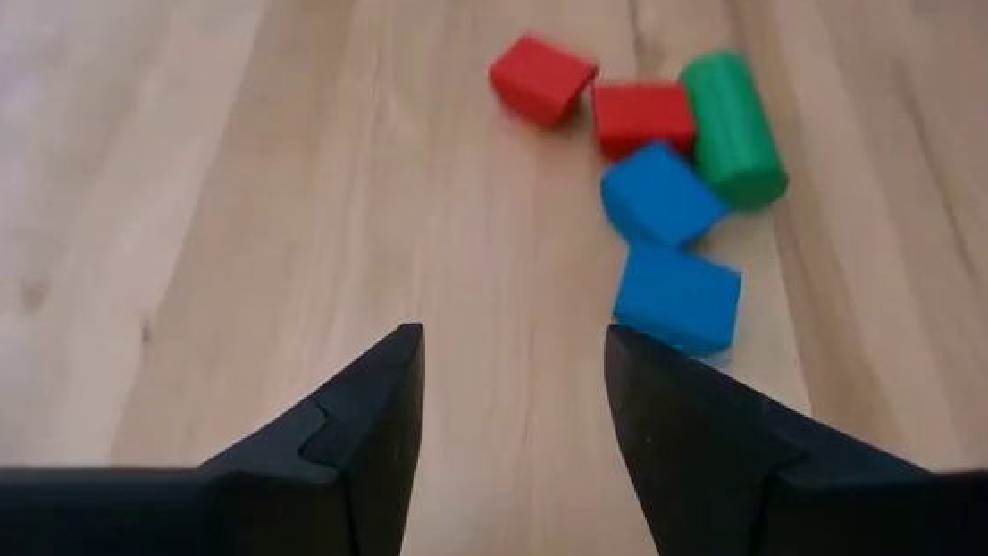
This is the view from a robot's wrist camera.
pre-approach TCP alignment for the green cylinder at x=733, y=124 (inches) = right 4 / up 1
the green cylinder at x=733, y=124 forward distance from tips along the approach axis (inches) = 5
